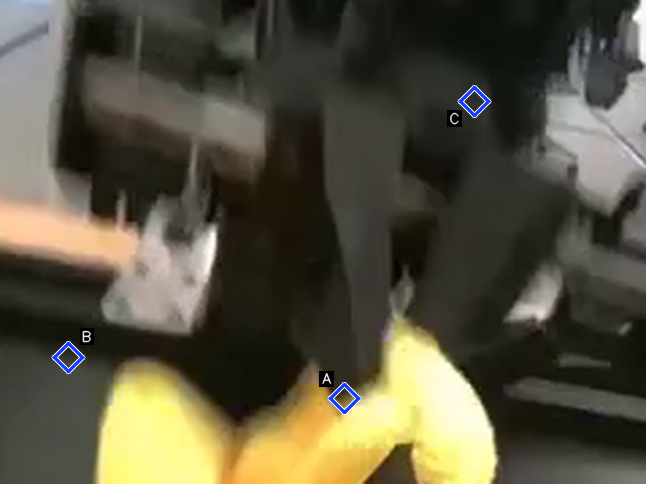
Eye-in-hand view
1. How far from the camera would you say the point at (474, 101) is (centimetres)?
23.4
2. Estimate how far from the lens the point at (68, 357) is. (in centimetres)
48.0
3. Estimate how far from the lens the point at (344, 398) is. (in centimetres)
17.1
